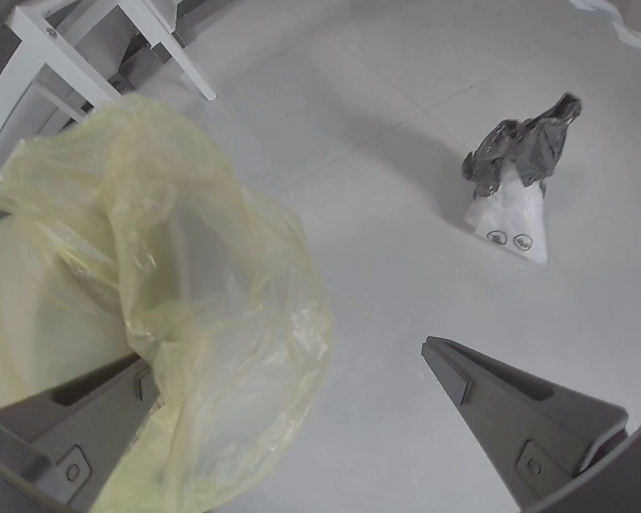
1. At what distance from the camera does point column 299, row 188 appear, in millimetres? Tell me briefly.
Measured from the camera, point column 299, row 188 is 421 mm away.
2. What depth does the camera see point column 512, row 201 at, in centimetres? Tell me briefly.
The z-distance from the camera to point column 512, row 201 is 24 cm.
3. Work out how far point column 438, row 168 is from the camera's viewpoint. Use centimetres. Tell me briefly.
The distance between the lens and point column 438, row 168 is 36 cm.
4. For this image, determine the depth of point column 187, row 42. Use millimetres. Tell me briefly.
The range from the camera to point column 187, row 42 is 879 mm.
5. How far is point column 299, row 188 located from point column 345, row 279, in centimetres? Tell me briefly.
Straight-line distance, point column 299, row 188 to point column 345, row 279: 17 cm.
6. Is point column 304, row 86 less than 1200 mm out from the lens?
Yep.
